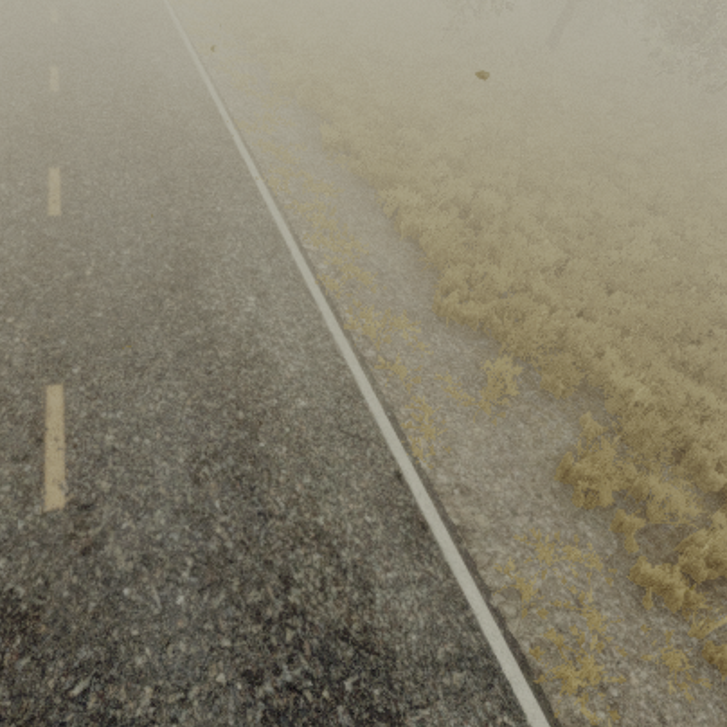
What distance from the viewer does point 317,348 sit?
7.67 metres

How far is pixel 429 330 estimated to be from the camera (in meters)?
8.80

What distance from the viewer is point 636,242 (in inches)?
470

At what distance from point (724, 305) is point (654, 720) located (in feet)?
24.4

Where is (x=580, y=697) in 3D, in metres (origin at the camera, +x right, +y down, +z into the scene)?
(1.81, 2.82, 5.73)

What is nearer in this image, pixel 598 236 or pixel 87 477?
pixel 87 477

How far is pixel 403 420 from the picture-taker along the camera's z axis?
740 centimetres

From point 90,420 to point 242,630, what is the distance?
102 inches

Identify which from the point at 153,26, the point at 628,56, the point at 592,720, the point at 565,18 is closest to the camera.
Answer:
the point at 592,720

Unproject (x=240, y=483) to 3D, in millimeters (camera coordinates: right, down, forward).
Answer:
(-1275, 1178, 5932)

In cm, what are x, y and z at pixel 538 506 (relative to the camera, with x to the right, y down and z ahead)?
(191, 154, 707)

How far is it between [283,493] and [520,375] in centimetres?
414

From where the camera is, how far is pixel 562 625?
6168 mm

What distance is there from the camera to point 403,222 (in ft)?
34.2

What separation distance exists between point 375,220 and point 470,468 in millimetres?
5355

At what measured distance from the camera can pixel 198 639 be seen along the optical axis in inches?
192

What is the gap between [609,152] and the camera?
15.4m

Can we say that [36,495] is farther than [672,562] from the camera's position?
No

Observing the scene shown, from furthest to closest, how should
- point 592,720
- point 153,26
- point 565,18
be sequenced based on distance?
point 565,18 > point 153,26 > point 592,720

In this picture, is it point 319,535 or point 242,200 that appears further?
point 242,200

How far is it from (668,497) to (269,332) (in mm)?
5222

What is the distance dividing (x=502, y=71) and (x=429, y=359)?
14.6 m

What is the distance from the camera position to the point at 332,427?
6802 mm
